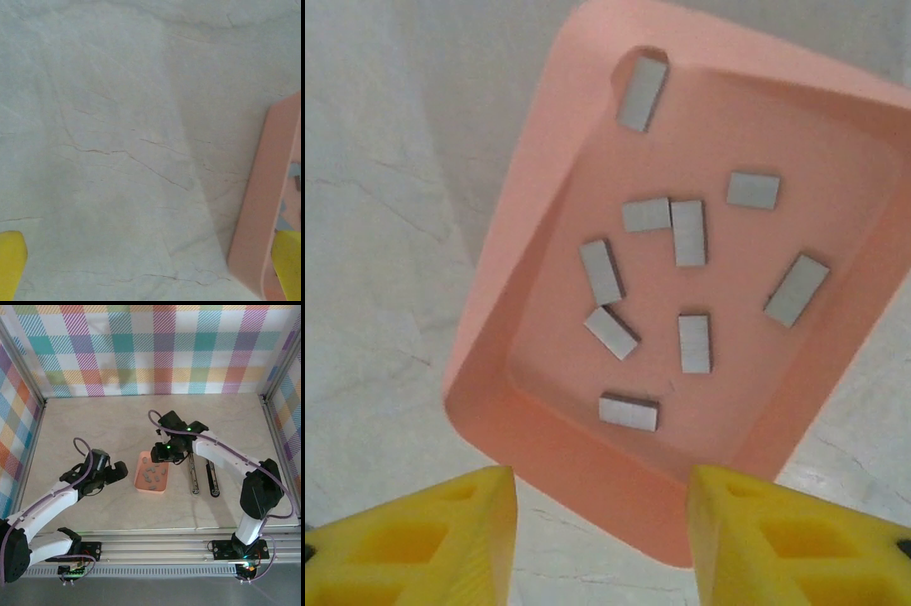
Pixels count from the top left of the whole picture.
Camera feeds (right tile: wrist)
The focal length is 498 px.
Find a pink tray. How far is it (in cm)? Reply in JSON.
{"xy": [491, 316], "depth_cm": 22.1}
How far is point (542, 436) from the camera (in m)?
0.23
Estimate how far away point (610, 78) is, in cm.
20.3
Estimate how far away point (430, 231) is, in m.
0.25
